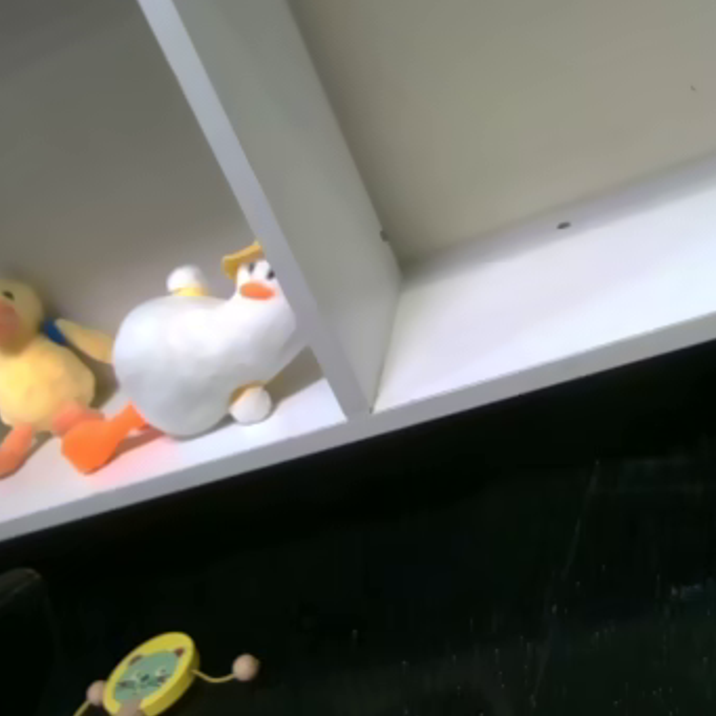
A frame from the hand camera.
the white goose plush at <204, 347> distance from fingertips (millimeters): 267
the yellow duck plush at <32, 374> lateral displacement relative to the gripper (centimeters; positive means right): -23.4
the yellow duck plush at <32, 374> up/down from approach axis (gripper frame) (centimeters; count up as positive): -13.4
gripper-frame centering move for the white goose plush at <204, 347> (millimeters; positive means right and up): [-93, -73]
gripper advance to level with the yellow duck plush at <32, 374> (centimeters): 32.1
